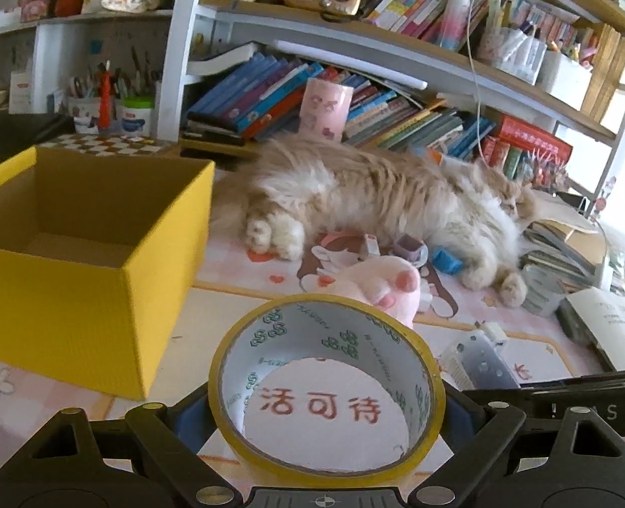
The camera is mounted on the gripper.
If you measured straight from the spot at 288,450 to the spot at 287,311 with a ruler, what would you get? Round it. Around 14 centimeters
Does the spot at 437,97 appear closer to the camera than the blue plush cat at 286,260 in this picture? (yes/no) The camera can't see the blue plush cat from here.
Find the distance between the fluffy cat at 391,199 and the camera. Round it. Around 53 centimeters
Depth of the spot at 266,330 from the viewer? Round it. Around 15 centimeters
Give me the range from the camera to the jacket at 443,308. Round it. I can't find the jacket in this picture.
